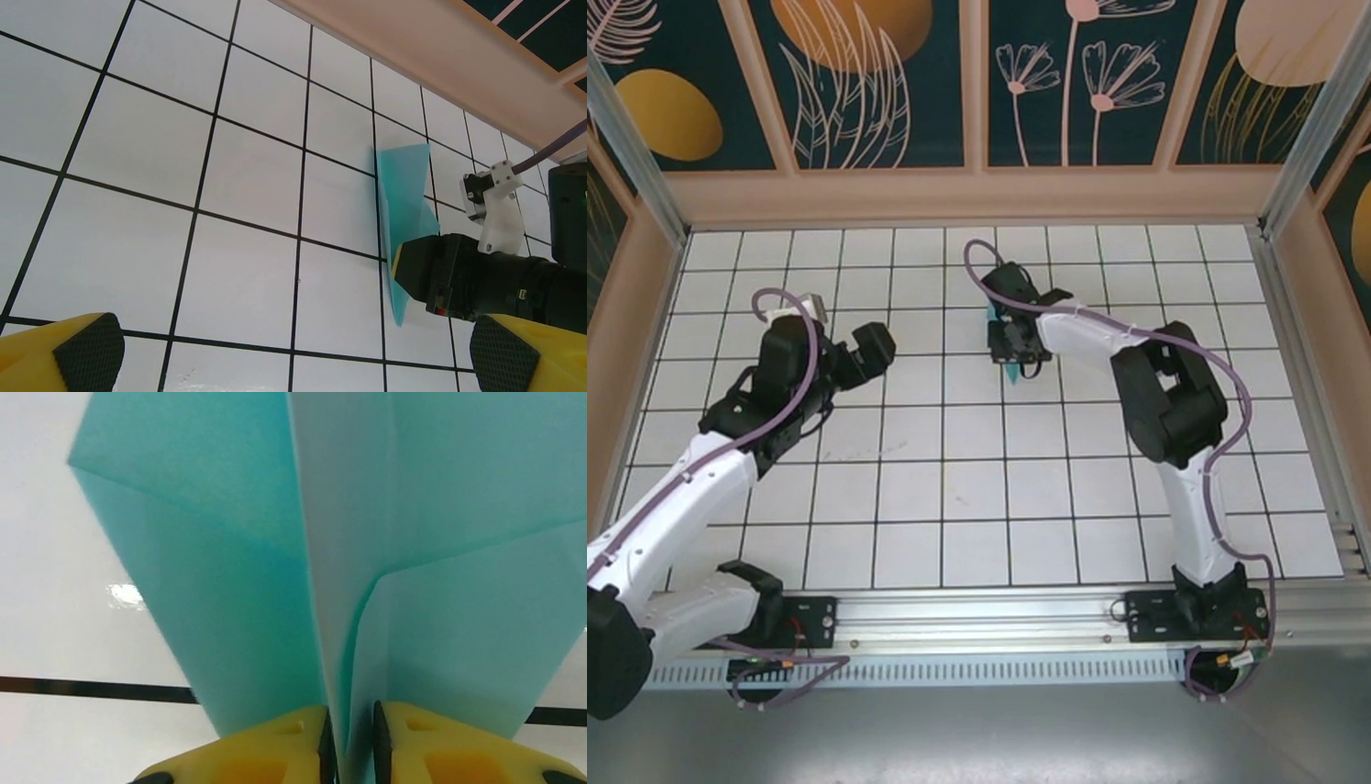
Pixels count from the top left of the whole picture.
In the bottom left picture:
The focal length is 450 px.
In the photo, the paper plane at (x=436, y=453) is found to the right of the gripper.
Looking through the wrist camera, the vertical separation between the gripper's forward line and the paper plane at (x=436, y=453) is 0.051 m up.
The approach-axis offset between the TCP and the paper plane at (x=436, y=453) is 0.025 m.
